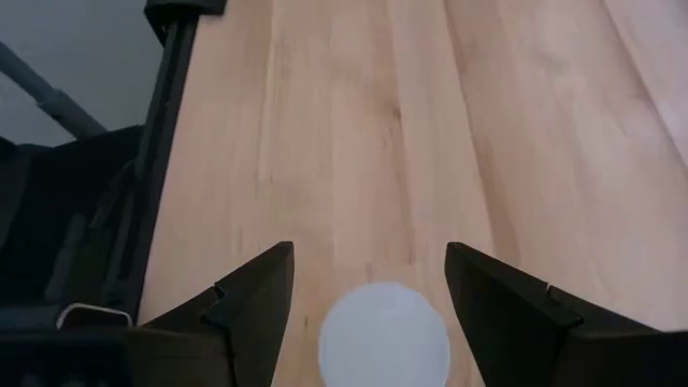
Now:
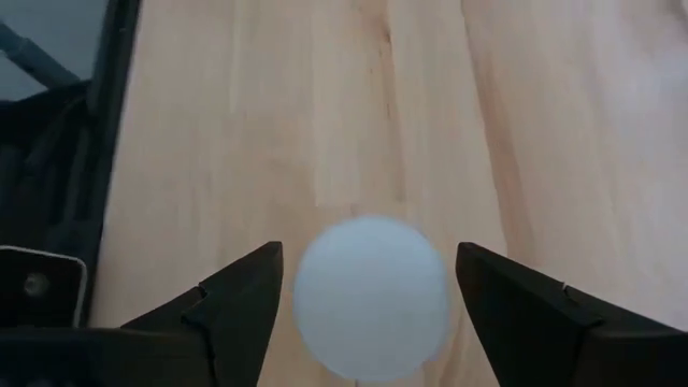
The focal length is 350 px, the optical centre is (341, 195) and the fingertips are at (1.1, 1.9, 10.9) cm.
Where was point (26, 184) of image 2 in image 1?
[89, 247]
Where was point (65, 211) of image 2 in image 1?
[109, 270]
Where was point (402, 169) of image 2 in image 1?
[411, 234]
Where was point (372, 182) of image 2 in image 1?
[384, 245]
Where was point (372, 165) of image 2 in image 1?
[384, 229]
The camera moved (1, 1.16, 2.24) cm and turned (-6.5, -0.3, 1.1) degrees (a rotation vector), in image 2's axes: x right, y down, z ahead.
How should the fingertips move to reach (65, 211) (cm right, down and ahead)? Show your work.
Same point in image 1: (109, 270)
Lens distortion: small
Corrected for the turn = (109, 270) rotated by (6.5, 0.3, -1.1) degrees = (117, 233)
Disparity in x = 117 - 65 = 52 px
Pixels from centre = 117 - 341 = -224 px
Depth = (focal length * move right - pixels from centre * move ahead) / disparity = (350 * 1 - (-224) * 2.24) / 52 = (350 - (-501.76)) / 52 = 851.76 / 52 = 16.4 cm
Right of the camera ~ -13.1 cm
Down from the camera ~ 0.8 cm
Offset = (right, down, depth) - fingertips = (-13.1, 0.8, 16.4) - (1.1, 1.9, 10.9) = (-14.2, -1.1, 5.5) cm
Is that point where the fingertips would close? no
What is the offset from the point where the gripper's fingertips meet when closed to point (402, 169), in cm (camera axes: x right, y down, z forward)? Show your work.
Same point in image 1: (411, 234)
Lens distortion: small
Corrected for the turn = (411, 234) rotated by (6.5, 0.3, -1.1) degrees = (413, 193)
Disparity in y = 193 - 169 = 24 px
Pixels from centre = 193 - 195 = -2 px
Depth = (focal length * move down - pixels from centre * move ahead) / disparity = (350 * 1.16 - (-2) * 2.24) / 24 = (406 - (-4.48)) / 24 = 410.48 / 24 = 17.1 cm
Right of the camera = (x - centre x) * depth / focal length = (402 - 341) * 17.1 / 350 = 3.0 cm
Down from the camera = (y - centre y) * depth / focal length = (169 - 195) * 17.1 / 350 = -1.3 cm
Offset = (right, down, depth) - fingertips = (3.0, -1.3, 17.1) - (1.1, 1.9, 10.9) = (1.9, -3.2, 6.2) cm
Is that point where the fingertips would close? no
